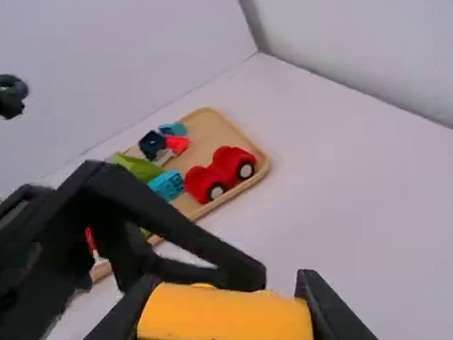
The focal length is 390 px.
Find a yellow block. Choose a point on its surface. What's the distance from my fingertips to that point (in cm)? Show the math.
Where the fingertips would meet: at (232, 293), depth ≈ 9.5 cm
Yellow block: at (226, 317), depth ≈ 7.2 cm
Forward = object depth - fingertip depth = 7.2 - 9.5 = -2.3 cm
Right of the fingertips ≈ -0.1 cm
Down from the fingertips ≈ -0.4 cm
Total distance = √(forward² + right² + down²) = √((-2.3)² + (-0.1)² + (-0.4)²) = 2.3 cm
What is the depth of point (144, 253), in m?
0.18
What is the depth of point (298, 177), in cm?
47.8
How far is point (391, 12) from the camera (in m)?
0.47
